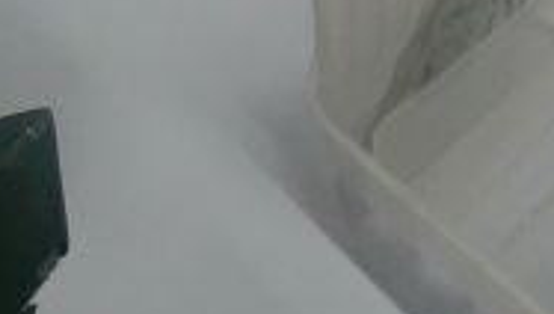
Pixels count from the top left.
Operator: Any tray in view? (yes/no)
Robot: Yes
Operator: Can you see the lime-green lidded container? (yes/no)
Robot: No
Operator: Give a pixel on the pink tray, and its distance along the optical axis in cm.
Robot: Not in view
